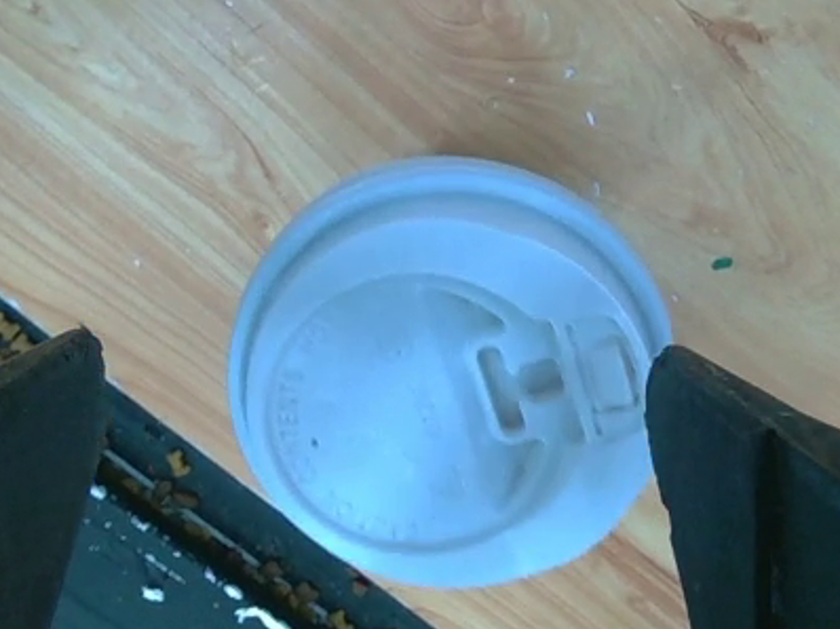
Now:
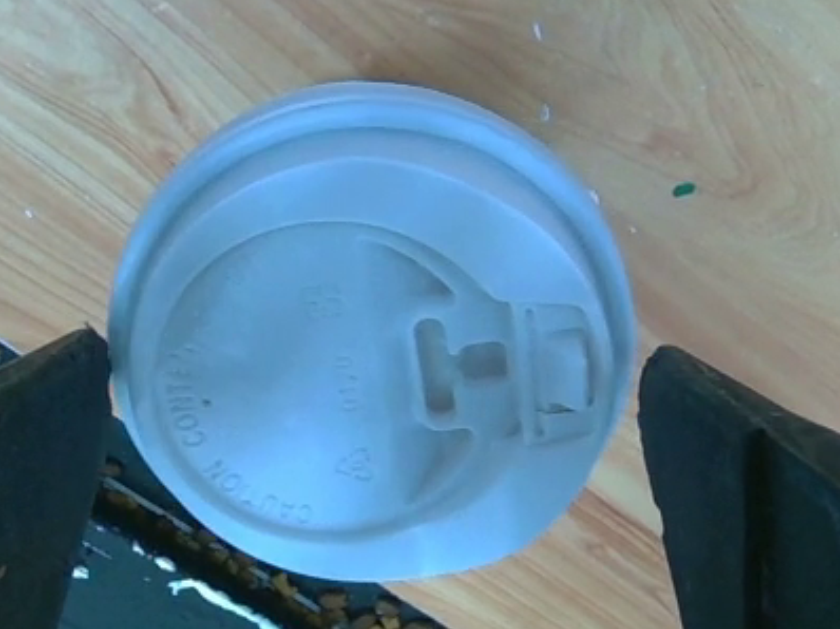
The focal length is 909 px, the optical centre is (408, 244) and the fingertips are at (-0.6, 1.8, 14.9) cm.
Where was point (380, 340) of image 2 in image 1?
[449, 369]
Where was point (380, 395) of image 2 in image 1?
[458, 418]
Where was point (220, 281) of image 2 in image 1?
[322, 326]
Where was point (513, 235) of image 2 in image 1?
[565, 277]
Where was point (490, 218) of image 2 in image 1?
[547, 265]
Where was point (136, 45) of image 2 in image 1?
[239, 120]
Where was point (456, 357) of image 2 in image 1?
[517, 377]
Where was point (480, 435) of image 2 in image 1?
[549, 443]
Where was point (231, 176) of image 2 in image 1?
[330, 234]
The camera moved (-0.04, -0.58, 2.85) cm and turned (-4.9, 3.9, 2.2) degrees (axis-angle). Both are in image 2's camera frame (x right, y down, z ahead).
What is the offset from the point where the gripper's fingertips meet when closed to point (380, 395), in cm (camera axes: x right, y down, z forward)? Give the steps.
Match in image 1: (458, 418)
Lens distortion: small
Without the rotation = (458, 418) rotated by (4.9, -3.9, -2.2) degrees = (401, 337)
Shift in y = 337 - 395 = -58 px
Pixels from centre = 337 - 244 = 93 px
Depth = (focal length × move down - pixels from centre × move ahead) / shift = (909 × (-0.58) - 93 × 2.85) / (-58) = (-527.22 - 265.05) / (-58) = -792.27 / (-58) = 13.7 cm
Right of the camera = (x - centre x) × depth / focal length = (380 - 408) × 13.7 / 909 = -0.4 cm
Down from the camera = (y - centre y) × depth / focal length = (395 - 244) × 13.7 / 909 = 2.3 cm
From the fingertips = (right, down, depth) - fingertips = (-0.4, 2.3, 13.7) - (-0.6, 1.8, 14.9) = (0.2, 0.5, -1.2) cm
Would closing now pinch that exact spot? yes
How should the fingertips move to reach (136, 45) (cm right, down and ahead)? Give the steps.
Match in image 1: (239, 120)
Lens distortion: small
Without the rotation = (239, 120) rotated by (4.9, -3.9, -2.2) degrees = (165, 45)
Shift in x = 165 - 136 = 29 px
Pixels from centre = 165 - 408 = -243 px
Depth = (focal length × move right - pixels from centre × move ahead) / shift = (909 × (-0.04) - (-243) × 2.85) / 29 = (-36.36 - (-692.55)) / 29 = 656.19 / 29 = 22.6 cm
Right of the camera = (x - centre x) × depth / focal length = (136 - 408) × 22.6 / 909 = -6.8 cm
Down from the camera = (y - centre y) × depth / focal length = (45 - 244) × 22.6 / 909 = -4.9 cm
From the fingertips = (right, down, depth) - fingertips = (-6.8, -4.9, 22.6) - (-0.6, 1.8, 14.9) = (-6.2, -6.7, 7.7) cm
Would closing now pinch that exact spot? no
